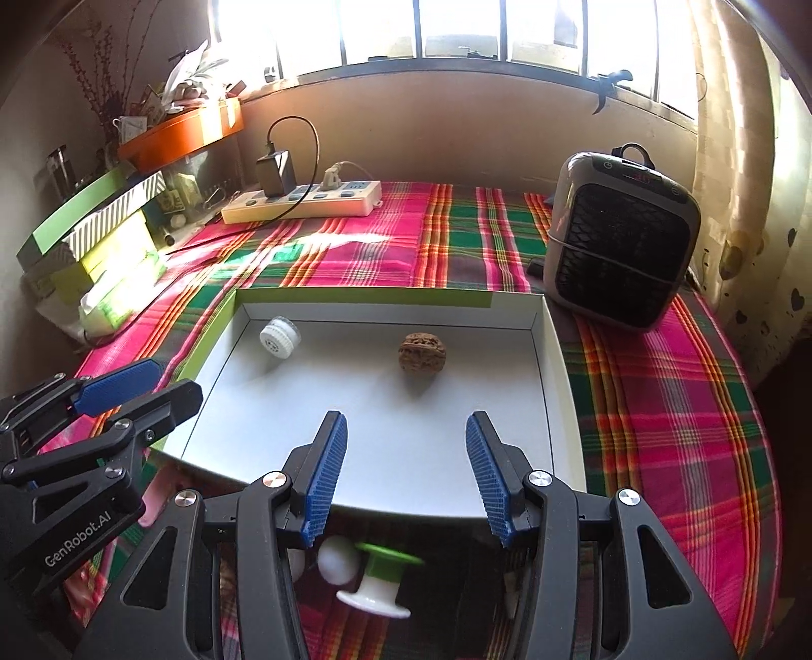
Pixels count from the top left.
(1) If a lamp at the camera lit two equally pale objects, which would get less light, the walnut or the white face ball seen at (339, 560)?
Options: the walnut | the white face ball
Solution: the walnut
(2) After a quarter turn clockwise of the image, which of the white face ball or the walnut lies closer to the left edge?
Options: the walnut | the white face ball
Solution: the white face ball
